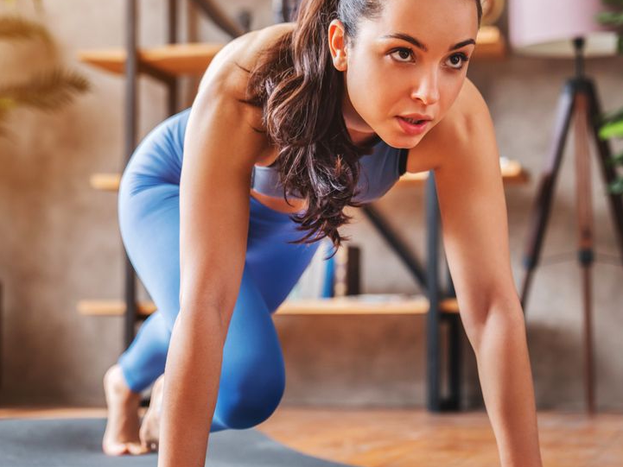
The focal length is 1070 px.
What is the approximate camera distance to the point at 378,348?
3834 millimetres

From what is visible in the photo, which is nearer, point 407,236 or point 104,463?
point 104,463

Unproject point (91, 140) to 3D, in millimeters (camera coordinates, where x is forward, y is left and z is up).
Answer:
(4101, 847, 359)

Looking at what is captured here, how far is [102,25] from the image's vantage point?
13.5 feet

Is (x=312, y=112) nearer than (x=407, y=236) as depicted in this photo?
Yes

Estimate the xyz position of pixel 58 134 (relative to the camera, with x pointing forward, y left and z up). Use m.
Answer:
(4.13, 0.98, 0.38)

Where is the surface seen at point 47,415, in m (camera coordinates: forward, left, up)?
(3.27, 0.81, -0.56)

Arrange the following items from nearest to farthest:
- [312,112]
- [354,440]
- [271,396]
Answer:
[312,112] < [271,396] < [354,440]

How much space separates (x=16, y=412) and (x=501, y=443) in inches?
96.7

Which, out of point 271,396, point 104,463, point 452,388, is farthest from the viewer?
point 452,388

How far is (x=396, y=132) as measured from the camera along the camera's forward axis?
4.09ft

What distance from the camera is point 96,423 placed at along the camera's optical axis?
8.22ft

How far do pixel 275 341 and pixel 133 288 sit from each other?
1987 millimetres

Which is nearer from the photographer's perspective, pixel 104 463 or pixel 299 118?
pixel 299 118

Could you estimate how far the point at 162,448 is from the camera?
1.23 meters

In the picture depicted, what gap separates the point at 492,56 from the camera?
364 cm

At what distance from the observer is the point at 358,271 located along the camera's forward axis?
369cm

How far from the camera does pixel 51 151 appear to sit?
4132 mm

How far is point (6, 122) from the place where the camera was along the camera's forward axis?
13.6ft

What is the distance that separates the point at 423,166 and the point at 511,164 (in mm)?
1909

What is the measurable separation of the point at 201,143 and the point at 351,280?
92.6 inches

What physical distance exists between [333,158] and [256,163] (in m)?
0.12

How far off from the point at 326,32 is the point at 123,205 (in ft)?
2.13
